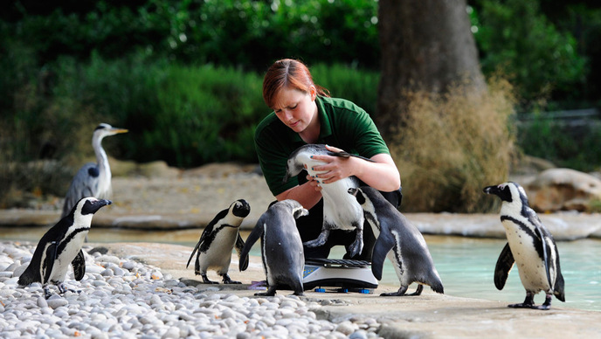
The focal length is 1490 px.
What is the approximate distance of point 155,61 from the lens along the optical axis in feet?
99.5

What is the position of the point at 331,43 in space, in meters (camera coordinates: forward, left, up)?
(31.97, -0.67, 2.71)

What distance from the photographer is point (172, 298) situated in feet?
23.4

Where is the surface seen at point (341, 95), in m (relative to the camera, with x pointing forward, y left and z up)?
(25.83, -0.70, 1.28)

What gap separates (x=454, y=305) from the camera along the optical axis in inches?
253

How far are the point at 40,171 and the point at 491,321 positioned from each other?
14552 mm

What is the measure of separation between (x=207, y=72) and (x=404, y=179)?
12.2 meters

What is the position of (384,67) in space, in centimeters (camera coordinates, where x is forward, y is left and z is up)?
(2116, -120, 145)

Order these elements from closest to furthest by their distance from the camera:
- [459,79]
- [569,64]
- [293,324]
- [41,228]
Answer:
[293,324] < [41,228] < [459,79] < [569,64]

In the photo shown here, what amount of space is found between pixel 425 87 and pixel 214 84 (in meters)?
8.15

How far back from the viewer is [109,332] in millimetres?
5820

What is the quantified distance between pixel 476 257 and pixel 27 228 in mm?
5195

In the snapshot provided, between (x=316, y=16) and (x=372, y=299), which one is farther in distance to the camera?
(x=316, y=16)

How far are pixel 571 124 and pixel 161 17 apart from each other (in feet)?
34.2

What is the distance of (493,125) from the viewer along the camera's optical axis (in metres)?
15.9

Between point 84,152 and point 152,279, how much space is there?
13.3m

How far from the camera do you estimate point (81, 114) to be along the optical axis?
22281 mm

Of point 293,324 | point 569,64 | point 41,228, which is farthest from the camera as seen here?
point 569,64

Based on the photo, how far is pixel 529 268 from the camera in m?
6.32

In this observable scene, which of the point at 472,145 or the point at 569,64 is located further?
the point at 569,64

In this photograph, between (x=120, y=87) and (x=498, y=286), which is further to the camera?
(x=120, y=87)

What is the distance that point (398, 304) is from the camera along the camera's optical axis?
649cm

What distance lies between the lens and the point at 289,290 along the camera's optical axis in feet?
24.7
